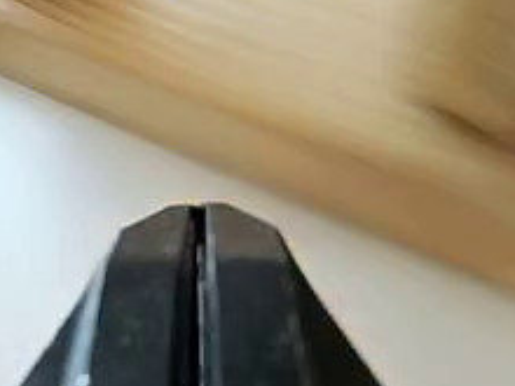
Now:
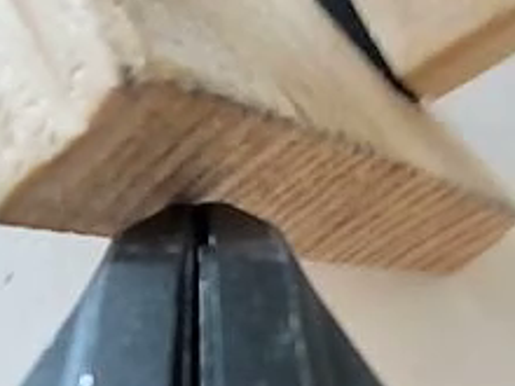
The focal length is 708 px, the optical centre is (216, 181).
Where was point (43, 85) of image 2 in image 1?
moved
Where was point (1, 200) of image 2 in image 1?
moved
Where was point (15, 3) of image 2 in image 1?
moved
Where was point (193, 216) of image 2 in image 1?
on the gripper
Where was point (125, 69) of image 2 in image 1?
moved
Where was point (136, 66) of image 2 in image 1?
moved
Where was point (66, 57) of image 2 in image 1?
moved
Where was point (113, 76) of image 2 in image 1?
moved
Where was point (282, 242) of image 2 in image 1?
on the gripper
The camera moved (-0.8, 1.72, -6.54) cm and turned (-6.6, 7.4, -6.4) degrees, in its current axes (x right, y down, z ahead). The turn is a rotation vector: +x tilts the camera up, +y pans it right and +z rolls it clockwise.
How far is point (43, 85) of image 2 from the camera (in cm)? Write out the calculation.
Match in image 1: it moved, so can't triangulate
Estimated depth ≈ 7.4 cm
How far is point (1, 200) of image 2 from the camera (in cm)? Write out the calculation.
Match in image 1: it moved, so can't triangulate
Estimated depth ≈ 7.5 cm
